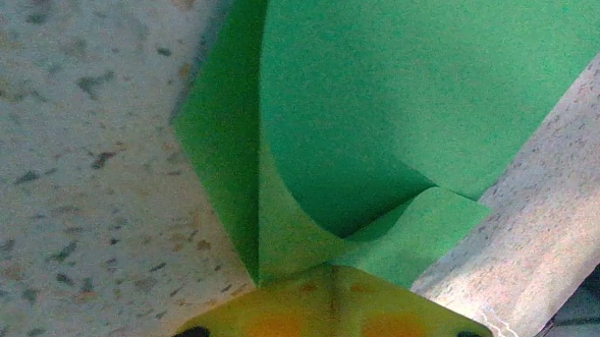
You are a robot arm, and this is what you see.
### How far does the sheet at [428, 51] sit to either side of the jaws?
Estimate: 0.7 in to the right.

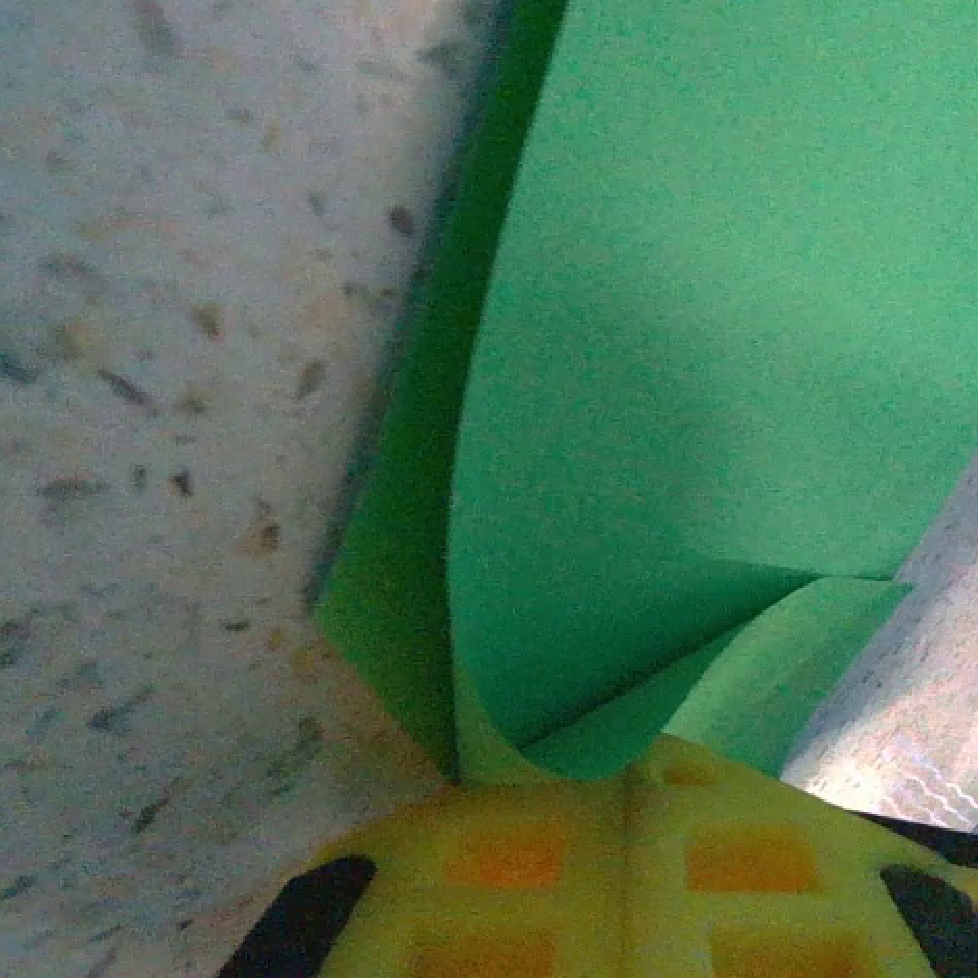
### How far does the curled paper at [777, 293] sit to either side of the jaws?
Estimate: 0.5 in to the right.

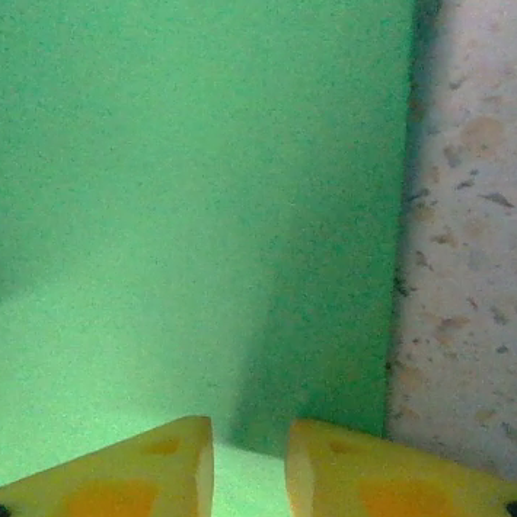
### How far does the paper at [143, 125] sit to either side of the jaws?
Estimate: 0.7 in to the left.

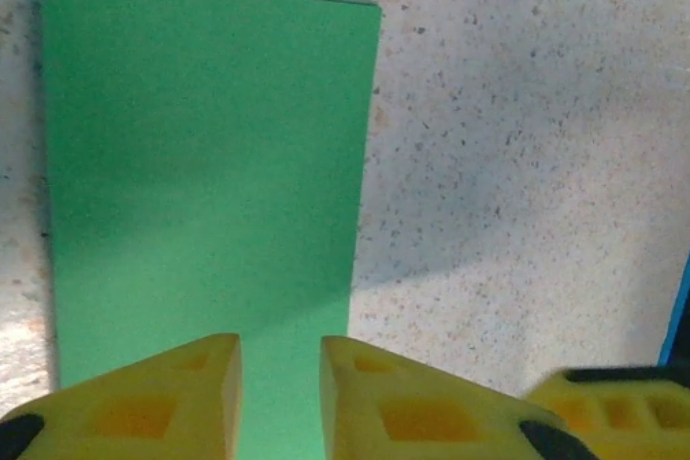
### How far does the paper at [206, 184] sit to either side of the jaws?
Estimate: 0.7 in to the left.

